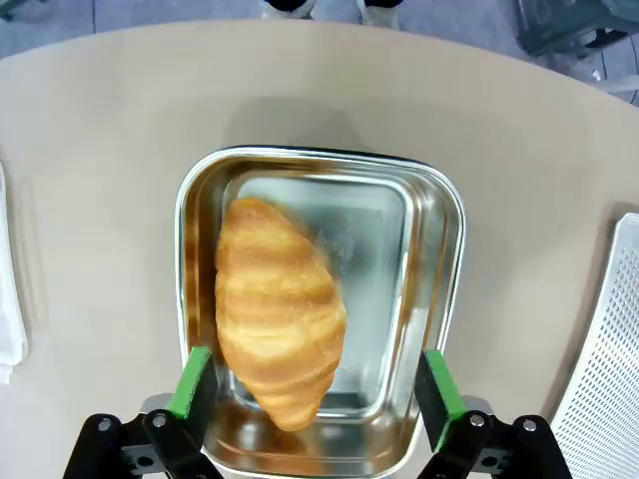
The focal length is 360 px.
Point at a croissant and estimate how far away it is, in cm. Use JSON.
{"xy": [278, 310], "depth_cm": 16.7}
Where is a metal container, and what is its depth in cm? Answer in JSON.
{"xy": [439, 230], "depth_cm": 16.8}
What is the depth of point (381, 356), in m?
0.224
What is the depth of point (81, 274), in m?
0.212
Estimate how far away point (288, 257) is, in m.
0.168
